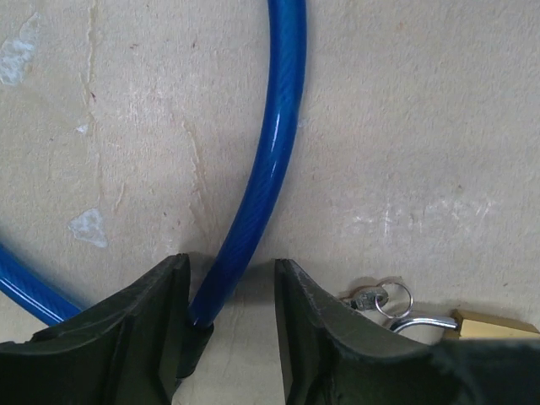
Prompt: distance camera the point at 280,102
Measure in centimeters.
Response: 12.1 centimeters.

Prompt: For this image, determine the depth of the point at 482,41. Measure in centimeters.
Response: 12.4 centimeters.

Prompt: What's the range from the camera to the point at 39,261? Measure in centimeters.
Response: 15.4 centimeters.

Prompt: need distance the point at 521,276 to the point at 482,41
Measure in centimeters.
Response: 9.3 centimeters.

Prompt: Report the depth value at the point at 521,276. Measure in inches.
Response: 5.9 inches.

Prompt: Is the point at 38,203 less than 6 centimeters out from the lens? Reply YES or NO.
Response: NO.

